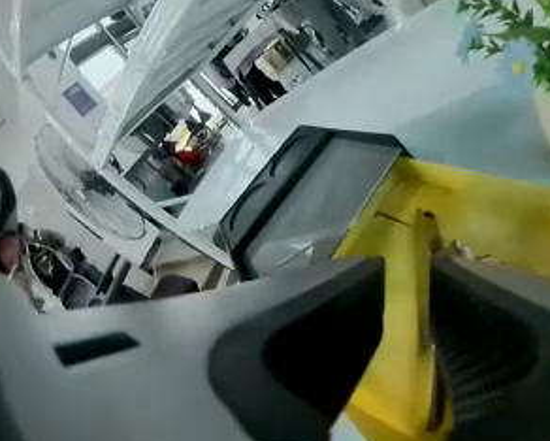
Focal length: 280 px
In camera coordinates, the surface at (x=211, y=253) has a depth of 1198 mm.
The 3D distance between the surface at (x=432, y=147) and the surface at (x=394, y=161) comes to 99 mm.
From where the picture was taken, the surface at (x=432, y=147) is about 307 mm away.
